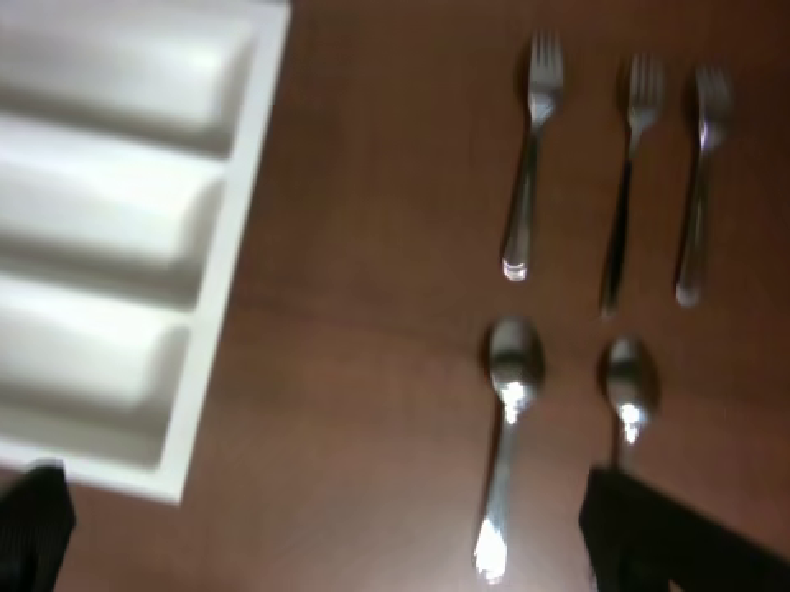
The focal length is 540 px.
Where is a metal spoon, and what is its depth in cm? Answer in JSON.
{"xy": [517, 360], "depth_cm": 39.0}
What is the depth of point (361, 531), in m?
0.383
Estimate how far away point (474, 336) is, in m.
0.396
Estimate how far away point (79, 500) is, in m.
0.377
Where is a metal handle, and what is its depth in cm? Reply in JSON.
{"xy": [520, 216], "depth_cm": 40.2}
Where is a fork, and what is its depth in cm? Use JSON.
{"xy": [547, 60], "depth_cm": 41.0}
